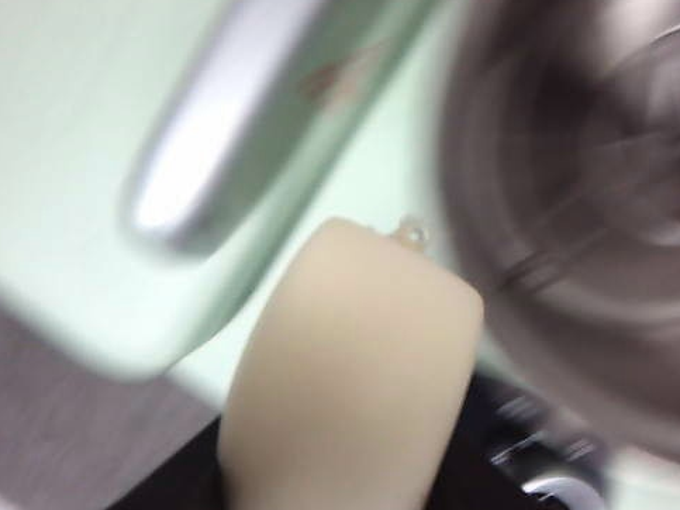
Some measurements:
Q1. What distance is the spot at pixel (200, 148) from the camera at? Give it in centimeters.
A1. 16.0 centimeters, roughly.

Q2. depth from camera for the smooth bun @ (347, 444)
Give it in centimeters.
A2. 8.4 centimeters or so.

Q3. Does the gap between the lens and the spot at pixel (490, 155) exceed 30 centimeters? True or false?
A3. false

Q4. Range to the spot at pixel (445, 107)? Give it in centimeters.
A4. About 18.5 centimeters from the camera.

